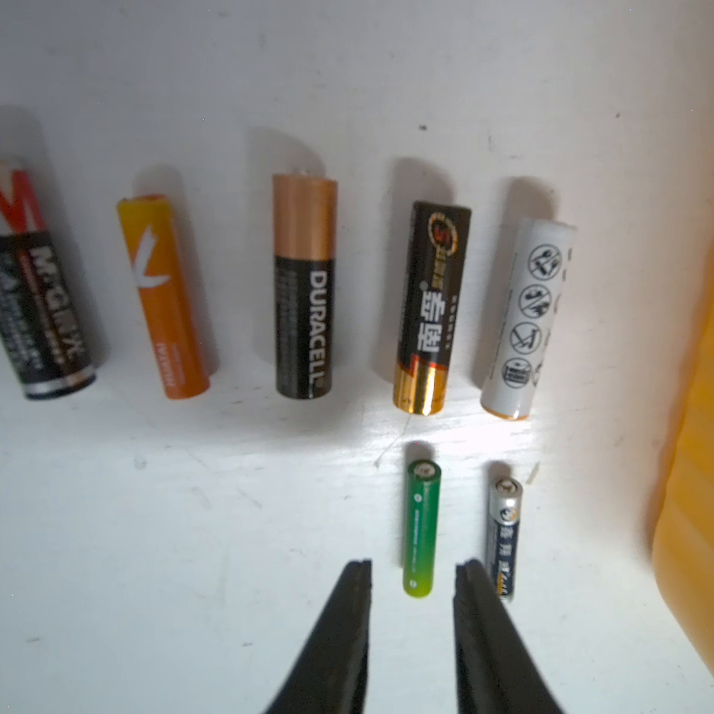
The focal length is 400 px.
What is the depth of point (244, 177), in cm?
9.0
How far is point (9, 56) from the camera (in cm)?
7.8
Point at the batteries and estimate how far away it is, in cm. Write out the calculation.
Position in the image: (304, 291)
Opposite edges: (304, 174), (304, 399)
Span in the image = 399 − 174 = 225 px
True span ≈ 4.7 cm
Depth = focal length × true span ÷ span in the image = 400 × 4.7 ÷ 225 = 8.4 cm
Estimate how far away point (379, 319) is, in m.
0.106
